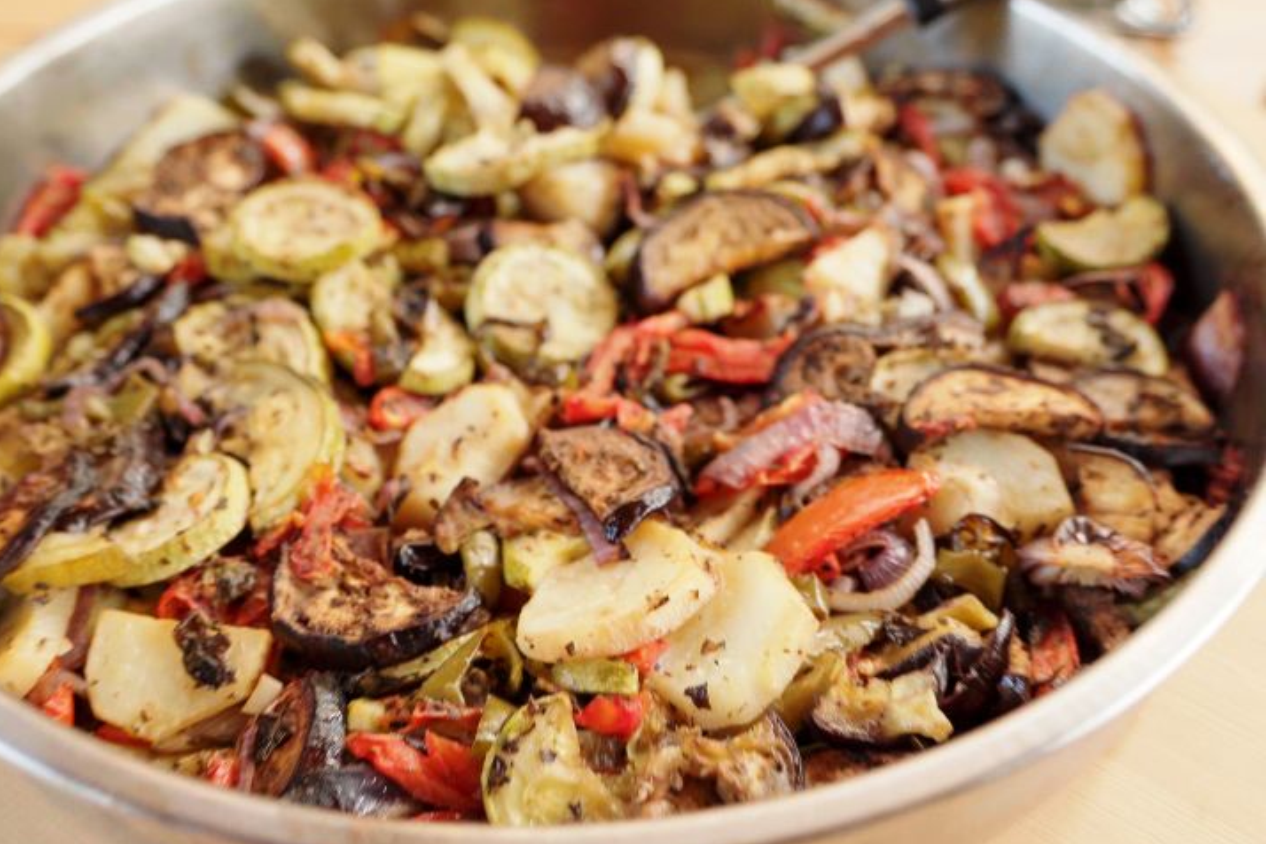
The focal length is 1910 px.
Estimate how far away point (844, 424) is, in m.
0.484
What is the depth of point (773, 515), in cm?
48.1
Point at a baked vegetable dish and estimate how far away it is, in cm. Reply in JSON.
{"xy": [568, 431], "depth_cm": 48.3}
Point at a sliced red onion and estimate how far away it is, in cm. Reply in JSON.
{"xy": [795, 437], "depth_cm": 48.1}
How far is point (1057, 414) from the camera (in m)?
0.482
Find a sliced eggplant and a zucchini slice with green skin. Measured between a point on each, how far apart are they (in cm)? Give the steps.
Sliced eggplant: pixel (360, 612), depth ≈ 44.7 cm
Zucchini slice with green skin: pixel (277, 435), depth ≈ 49.0 cm
Difference in the image plane ≈ 4.8 cm
Depth difference = 49.0 − 44.7 = 4.3 cm
Straight-line distance = √(difference in the image plane² + depth difference²) = √(4.8² + 4.3²) = 6.4 cm
